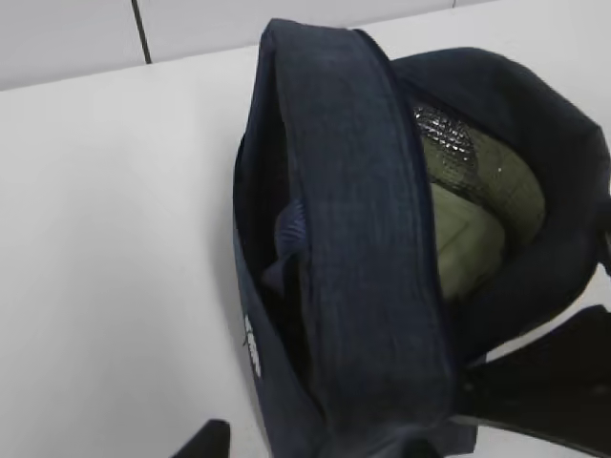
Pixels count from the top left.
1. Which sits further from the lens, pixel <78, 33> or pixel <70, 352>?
pixel <78, 33>
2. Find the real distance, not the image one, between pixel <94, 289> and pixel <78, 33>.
27.2 centimetres
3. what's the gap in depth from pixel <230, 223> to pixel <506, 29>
20.8 centimetres
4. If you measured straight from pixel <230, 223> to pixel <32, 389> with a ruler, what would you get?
19.0 centimetres
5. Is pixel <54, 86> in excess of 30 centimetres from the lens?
yes
